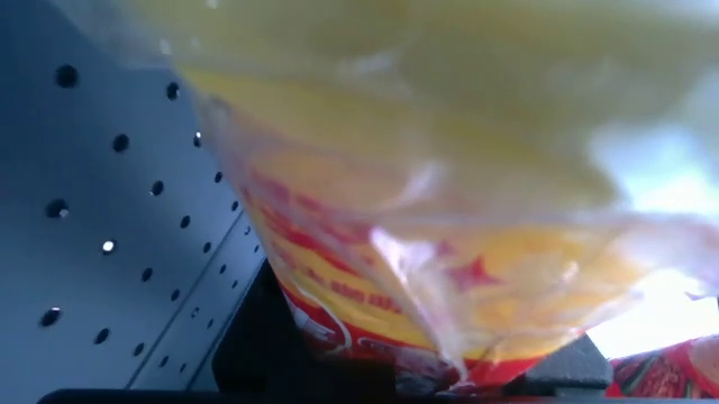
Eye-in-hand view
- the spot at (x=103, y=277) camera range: 0.12 m
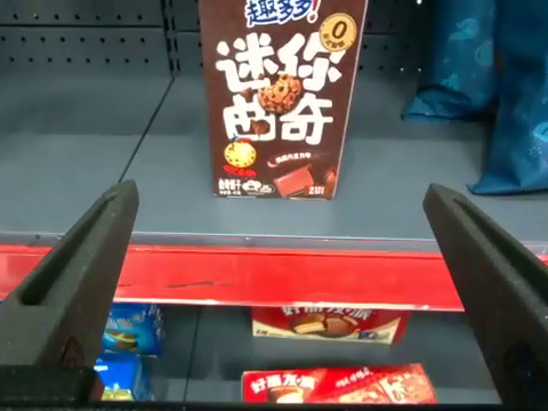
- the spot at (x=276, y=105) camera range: 0.25 m
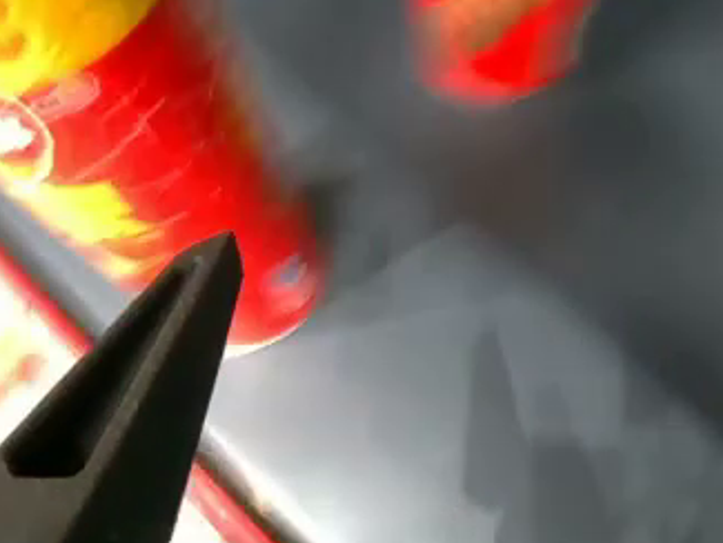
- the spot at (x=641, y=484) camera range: 0.29 m
